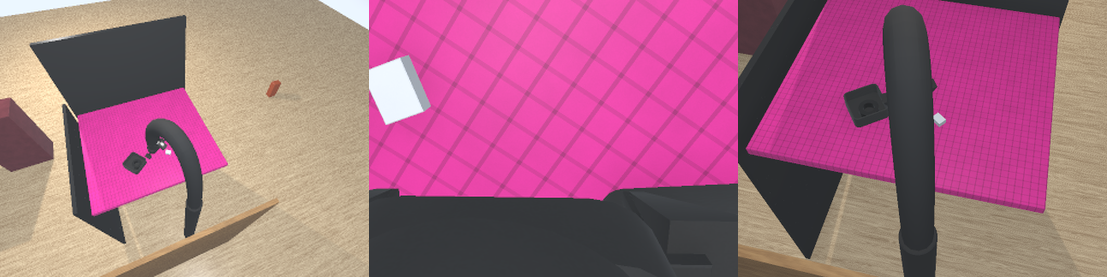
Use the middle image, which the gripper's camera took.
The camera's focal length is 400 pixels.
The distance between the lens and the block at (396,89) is 21 centimetres.
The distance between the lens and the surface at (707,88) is 23 centimetres.
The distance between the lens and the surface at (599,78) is 23 centimetres.
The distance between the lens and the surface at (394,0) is 21 centimetres.
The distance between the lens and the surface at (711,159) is 24 centimetres.
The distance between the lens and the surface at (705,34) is 22 centimetres.
